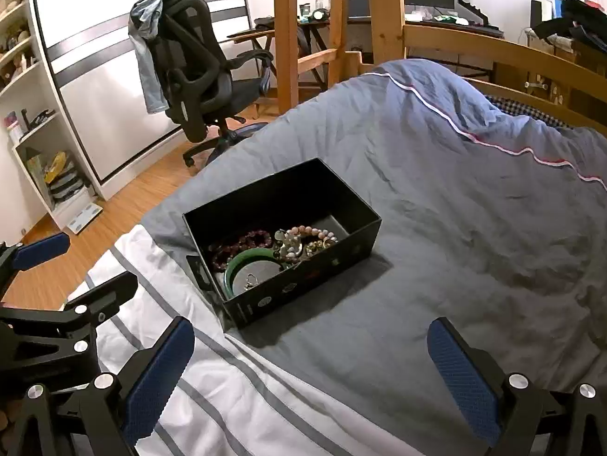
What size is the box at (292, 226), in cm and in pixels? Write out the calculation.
Actual span ~ 19.3 cm
Opposite edges: (196, 279), (355, 193)
Apparent span = sqrt((355 - 196)**2 + (279 - 193)**2) = 181 px
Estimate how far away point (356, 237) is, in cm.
28.1
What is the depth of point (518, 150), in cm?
40.5
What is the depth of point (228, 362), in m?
0.244
